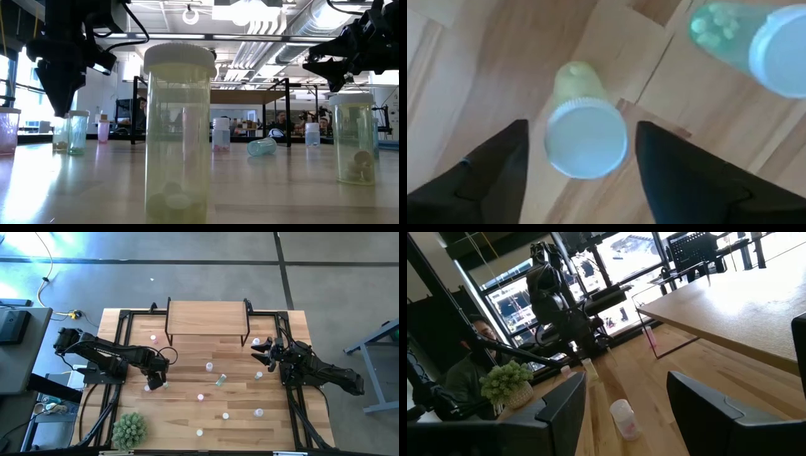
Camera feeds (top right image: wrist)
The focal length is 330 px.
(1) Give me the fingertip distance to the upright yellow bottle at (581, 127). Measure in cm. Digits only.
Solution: 1.0
